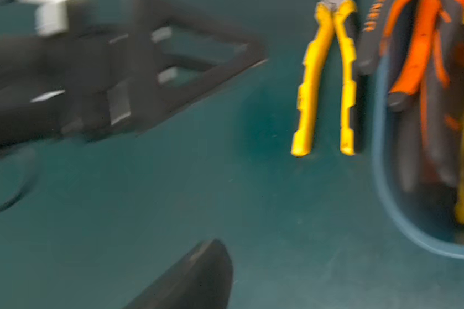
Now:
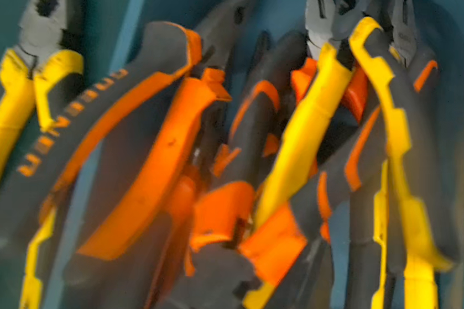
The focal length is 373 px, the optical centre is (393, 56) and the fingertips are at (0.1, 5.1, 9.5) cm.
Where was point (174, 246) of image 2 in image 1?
[436, 91]
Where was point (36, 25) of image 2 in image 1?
out of view
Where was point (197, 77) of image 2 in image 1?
out of view
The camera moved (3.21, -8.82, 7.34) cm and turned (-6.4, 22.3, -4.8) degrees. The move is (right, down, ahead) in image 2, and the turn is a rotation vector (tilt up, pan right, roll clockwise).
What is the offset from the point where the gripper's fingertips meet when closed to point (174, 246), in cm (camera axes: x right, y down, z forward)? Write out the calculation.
Same point in image 1: (436, 91)
Lens distortion: small
Corrected for the turn = (436, 91) rotated by (6.4, -22.3, 4.8) degrees = (287, 46)
Disparity in y = 46 - 246 = -200 px
Pixels from centre = 46 - 56 = -10 px
Depth = (focal length * move down - pixels from centre * move ahead) / disparity = (373 * (-8.82) - (-10) * 7.34) / (-200) = (-3289.86 - (-73.4)) / (-200) = -3216.46 / (-200) = 16.1 cm
Right of the camera ~ -9.5 cm
Down from the camera ~ 7.7 cm
Offset = (right, down, depth) - fingertips = (-9.5, 7.7, 16.1) - (0.1, 5.1, 9.5) = (-9.6, 2.6, 6.6) cm
Between the fingers? no
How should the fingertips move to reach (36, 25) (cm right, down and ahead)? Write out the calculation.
Same point in image 1: out of view, so can't triangulate
Depth by eye ~ 21.2 cm
Right of the camera ~ -20.4 cm
Down from the camera ~ -1.6 cm
Offset = (right, down, depth) - fingertips = (-20.4, -1.6, 21.2) - (0.1, 5.1, 9.5) = (-20.5, -6.7, 11.7) cm
Between the fingers? no
